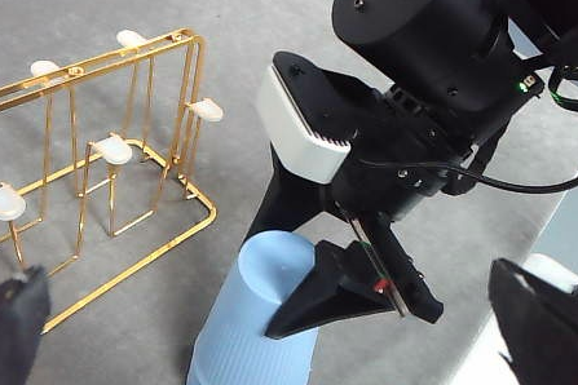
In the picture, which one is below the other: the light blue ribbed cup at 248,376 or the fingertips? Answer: the light blue ribbed cup at 248,376
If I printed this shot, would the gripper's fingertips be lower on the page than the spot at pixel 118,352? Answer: no
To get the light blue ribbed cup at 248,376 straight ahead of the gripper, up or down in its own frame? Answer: down
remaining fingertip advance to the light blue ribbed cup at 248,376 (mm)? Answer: roughly 189 millimetres
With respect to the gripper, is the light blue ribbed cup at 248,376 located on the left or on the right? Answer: left
